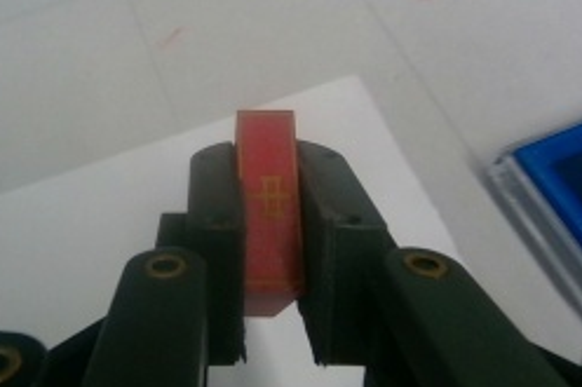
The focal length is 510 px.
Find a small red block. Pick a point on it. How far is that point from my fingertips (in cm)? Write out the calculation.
Where the fingertips would meet: pixel (257, 186), depth ≈ 11.2 cm
Small red block: pixel (268, 216), depth ≈ 9.0 cm
Forward = object depth - fingertip depth = 9.0 - 11.2 = -2.2 cm
Right of the fingertips ≈ 0.0 cm
Down from the fingertips ≈ 0.4 cm
Total distance = √(forward² + right² + down²) = √((-2.2)² + 0.0² + 0.4²) = 2.2 cm
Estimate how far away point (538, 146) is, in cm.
15.8
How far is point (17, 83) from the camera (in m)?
0.208
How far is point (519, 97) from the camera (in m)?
0.186
